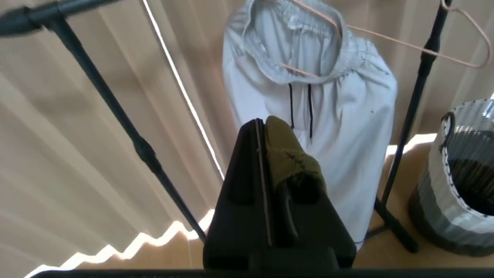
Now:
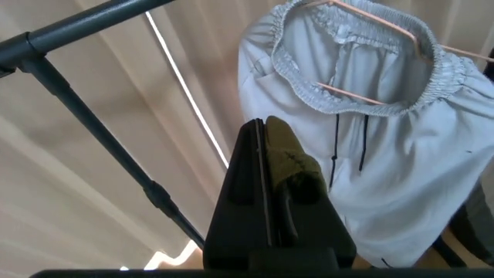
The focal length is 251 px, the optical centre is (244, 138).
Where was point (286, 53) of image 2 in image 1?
[256, 37]
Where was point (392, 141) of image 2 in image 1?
[329, 110]
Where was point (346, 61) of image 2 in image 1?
[298, 44]
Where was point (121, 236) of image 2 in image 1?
[108, 212]
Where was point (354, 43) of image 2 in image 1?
[302, 30]
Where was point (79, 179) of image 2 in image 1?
[74, 149]
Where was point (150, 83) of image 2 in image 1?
[144, 64]
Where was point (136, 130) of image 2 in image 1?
[129, 105]
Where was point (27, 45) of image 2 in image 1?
[55, 9]
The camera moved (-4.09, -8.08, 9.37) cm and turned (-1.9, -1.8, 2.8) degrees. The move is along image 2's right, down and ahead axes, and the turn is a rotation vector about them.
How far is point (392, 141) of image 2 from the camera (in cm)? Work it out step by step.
Same point in image 1: (329, 110)
Lens distortion: small
With the camera's turn undone = (329, 110) rotated by (1.9, 1.8, -2.8) degrees = (337, 97)
Shift in x = 337 - 392 = -55 px
Pixels from centre = 337 - 244 = 93 px
Depth = (focal length * move right - pixels from centre * move ahead) / shift = (251 * (-4.09) - 93 * 9.37) / (-55) = (-1026.59 - 871.41) / (-55) = -1898 / (-55) = 34.5 cm
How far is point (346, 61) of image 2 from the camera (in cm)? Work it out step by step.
Same point in image 1: (298, 44)
Lens distortion: small
With the camera's turn undone = (298, 44) rotated by (1.9, 1.8, -2.8) degrees = (302, 31)
Shift in x = 302 - 346 = -44 px
Pixels from centre = 302 - 244 = 58 px
Depth = (focal length * move right - pixels from centre * move ahead) / shift = (251 * (-4.09) - 58 * 9.37) / (-44) = (-1026.59 - 543.46) / (-44) = -1570.05 / (-44) = 35.7 cm
